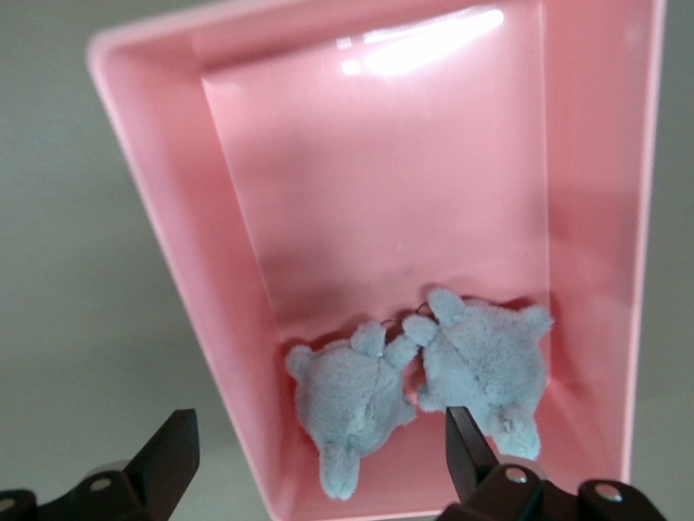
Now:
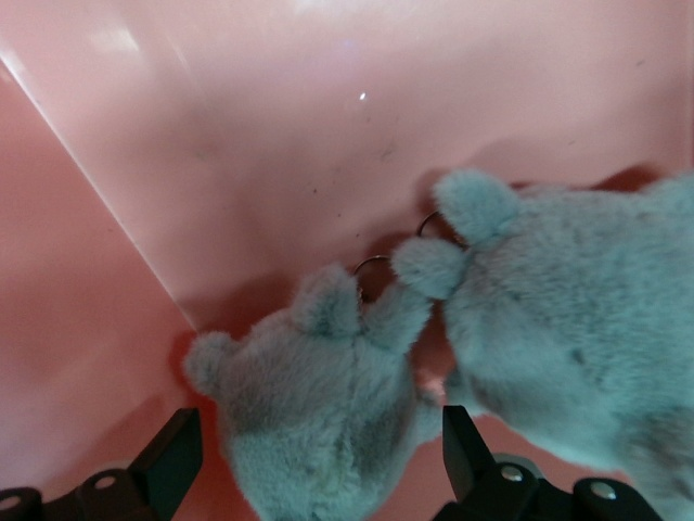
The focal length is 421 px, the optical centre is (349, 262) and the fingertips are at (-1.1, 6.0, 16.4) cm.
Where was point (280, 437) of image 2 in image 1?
[340, 399]
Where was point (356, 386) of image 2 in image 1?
[378, 381]
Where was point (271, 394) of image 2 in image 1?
[338, 379]
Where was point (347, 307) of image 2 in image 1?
[379, 343]
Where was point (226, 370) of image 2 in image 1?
[311, 365]
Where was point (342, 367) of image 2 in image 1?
[373, 371]
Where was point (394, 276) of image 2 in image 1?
[402, 331]
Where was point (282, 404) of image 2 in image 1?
[343, 384]
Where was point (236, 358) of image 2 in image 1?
[318, 360]
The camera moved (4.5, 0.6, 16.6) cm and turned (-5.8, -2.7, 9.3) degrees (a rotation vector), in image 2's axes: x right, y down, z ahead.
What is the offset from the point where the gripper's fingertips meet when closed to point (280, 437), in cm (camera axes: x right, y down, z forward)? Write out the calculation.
Match in image 1: (340, 399)
Lens distortion: small
Without the rotation = (340, 399) rotated by (5.8, 2.7, -9.3) degrees = (378, 352)
Parallax in x = 378 − 280 = 98 px
Pixels from centre = 378 − 349 = 29 px
Depth = (focal length × move right − pixels from centre × move ahead) / parallax = (421 × 4.5 − 29 × 16.6) / 98 = (1894.5 − 481.4) / 98 = 1413.1 / 98 = 14.4 cm
Right of the camera = (x − centre x) × depth / focal length = (280 − 349) × 14.4 / 421 = -2.4 cm
Down from the camera = (y − centre y) × depth / focal length = (437 − 262) × 14.4 / 421 = 6.0 cm
From the fingertips = (right, down, depth) − fingertips = (-2.4, 6.0, 14.4) − (-1.1, 6.0, 16.4) = (-1.3, 0.0, -2.0) cm
Between the fingers? yes
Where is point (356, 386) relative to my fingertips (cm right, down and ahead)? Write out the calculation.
Match in image 1: (378, 381)
Lens distortion: small
Without the rotation = (378, 381) rotated by (5.8, 2.7, -9.3) degrees = (412, 329)
Parallax in y = 329 − 386 = -57 px
Pixels from centre = 329 − 262 = 67 px
Depth = (focal length × move down − pixels from centre × move ahead) / parallax = (421 × 0.6 − 67 × 16.6) / (-57) = (252.6 − 1112.2) / (-57) = -859.6 / (-57) = 15.1 cm
Right of the camera = (x − centre x) × depth / focal length = (356 − 349) × 15.1 / 421 = 0.3 cm
Down from the camera = (y − centre y) × depth / focal length = (386 − 262) × 15.1 / 421 = 4.4 cm
From the fingertips = (right, down, depth) − fingertips = (0.3, 4.4, 15.1) − (-1.1, 6.0, 16.4) = (1.4, -1.6, -1.3) cm
Between the fingers? maybe
